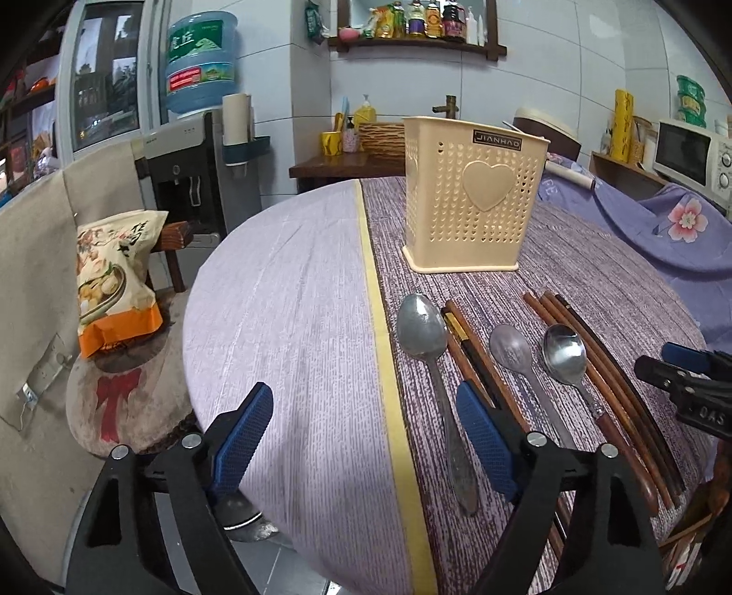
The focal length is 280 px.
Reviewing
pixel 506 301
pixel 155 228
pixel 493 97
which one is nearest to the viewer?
pixel 506 301

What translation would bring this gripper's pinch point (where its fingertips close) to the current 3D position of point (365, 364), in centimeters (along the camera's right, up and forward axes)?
(0.0, -0.4, 5.8)

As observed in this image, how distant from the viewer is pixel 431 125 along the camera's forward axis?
0.624ft

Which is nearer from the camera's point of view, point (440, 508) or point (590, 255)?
point (440, 508)

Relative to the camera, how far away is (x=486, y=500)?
0.361 ft

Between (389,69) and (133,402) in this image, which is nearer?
(133,402)

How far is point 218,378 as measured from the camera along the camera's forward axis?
175mm

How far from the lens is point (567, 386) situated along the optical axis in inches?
6.41

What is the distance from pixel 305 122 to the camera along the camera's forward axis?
0.89 metres

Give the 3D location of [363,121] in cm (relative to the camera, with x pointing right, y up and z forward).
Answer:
(-1.2, 81.1, 103.0)

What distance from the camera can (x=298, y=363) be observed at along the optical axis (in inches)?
7.42

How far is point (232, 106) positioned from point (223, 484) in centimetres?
90.3

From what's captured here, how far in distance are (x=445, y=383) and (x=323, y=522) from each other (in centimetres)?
11.4

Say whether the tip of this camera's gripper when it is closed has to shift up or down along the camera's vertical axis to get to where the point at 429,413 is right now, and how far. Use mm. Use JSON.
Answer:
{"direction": "down", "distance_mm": 28}

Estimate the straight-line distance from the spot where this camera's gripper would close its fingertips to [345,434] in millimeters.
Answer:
41

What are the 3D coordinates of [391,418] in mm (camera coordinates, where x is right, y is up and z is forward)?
(15, -64, 155)

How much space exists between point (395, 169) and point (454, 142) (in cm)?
65.7

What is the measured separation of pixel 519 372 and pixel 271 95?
1.07m

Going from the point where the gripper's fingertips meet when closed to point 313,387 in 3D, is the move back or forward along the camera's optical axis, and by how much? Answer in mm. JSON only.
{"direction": "forward", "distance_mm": 42}

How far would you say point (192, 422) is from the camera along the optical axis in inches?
10.54

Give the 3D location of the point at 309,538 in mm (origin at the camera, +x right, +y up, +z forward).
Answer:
(-27, -109, 98)

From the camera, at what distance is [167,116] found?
0.69 metres

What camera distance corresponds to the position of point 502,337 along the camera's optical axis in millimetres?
188

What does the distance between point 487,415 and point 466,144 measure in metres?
0.22

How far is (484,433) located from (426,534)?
0.07 meters

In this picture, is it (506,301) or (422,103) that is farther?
(422,103)

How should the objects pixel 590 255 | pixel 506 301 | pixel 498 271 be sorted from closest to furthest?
pixel 506 301
pixel 498 271
pixel 590 255
